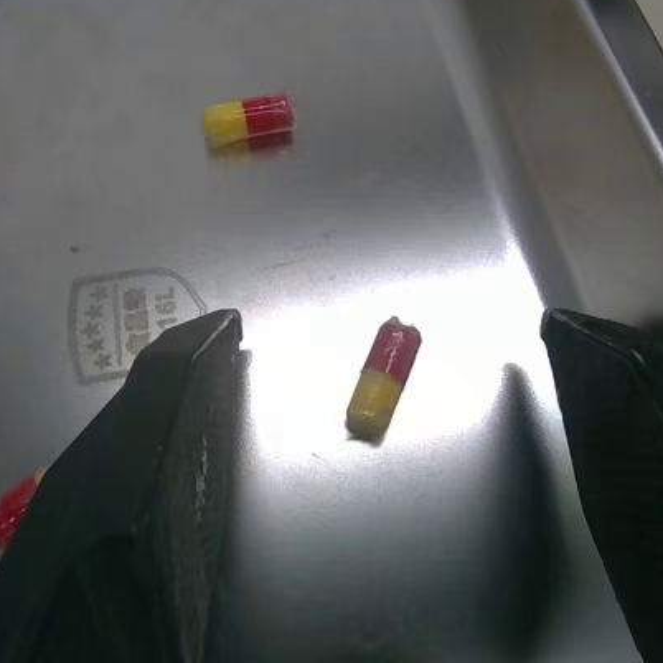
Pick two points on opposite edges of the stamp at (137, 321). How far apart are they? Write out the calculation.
True size: about 2.4 cm
Opposite edges: (69, 333), (204, 310)
Size in pixels = sqrt((204 - 69)^2 + (333 - 310)^2) = 137 px
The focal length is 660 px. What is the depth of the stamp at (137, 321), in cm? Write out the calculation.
Depth = focal length * true size / size in pixels = 660 * 2.4 / 137 = 11.6 cm
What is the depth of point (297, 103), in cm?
14.0
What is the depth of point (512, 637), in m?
0.09
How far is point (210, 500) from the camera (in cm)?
8.9
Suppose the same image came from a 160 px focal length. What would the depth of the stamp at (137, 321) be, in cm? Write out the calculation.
Depth = focal length * true size / size in pixels = 160 * 2.4 / 137 = 2.8 cm
